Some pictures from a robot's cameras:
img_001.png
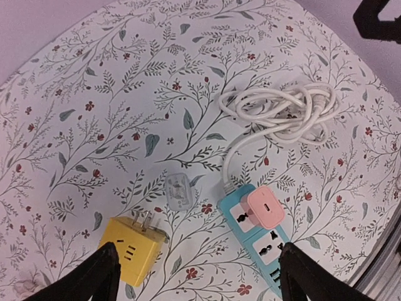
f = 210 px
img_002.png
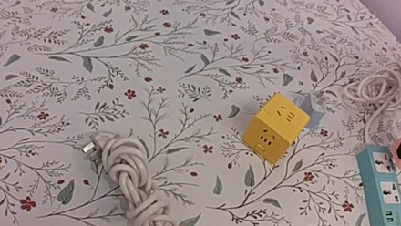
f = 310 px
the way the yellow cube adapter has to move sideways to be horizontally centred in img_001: right.
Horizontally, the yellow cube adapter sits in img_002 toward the right.
